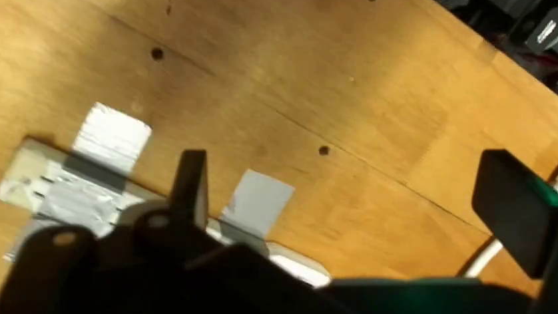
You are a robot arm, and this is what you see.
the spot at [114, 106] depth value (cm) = 37.3
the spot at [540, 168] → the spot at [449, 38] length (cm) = 16.6
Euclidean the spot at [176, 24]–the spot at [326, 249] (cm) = 24.0
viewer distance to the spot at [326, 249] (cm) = 45.5
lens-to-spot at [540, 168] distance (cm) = 48.1
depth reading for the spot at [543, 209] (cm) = 12.5
